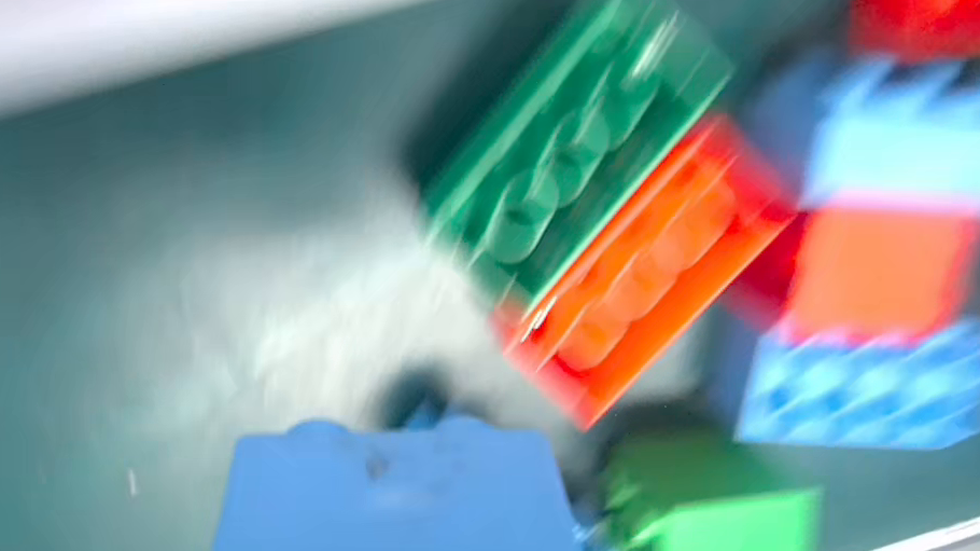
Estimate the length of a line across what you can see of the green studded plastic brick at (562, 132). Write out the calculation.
True size ≈ 3.5 cm
Opposite edges: (513, 89), (632, 193)
Size in the image = √((632 − 513)² + (193 − 89)²) = 158 px
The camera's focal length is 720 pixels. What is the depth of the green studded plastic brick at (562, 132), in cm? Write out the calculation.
Distance = focal length × true size / size in the image = 720 × 3.5 / 158 = 15.9 cm
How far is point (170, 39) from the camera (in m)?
0.167
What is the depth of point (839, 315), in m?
0.174
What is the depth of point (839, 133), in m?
0.161
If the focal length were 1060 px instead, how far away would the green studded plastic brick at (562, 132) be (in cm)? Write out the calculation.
Distance = focal length × true size / size in the image = 1060 × 3.5 / 158 = 23.5 cm
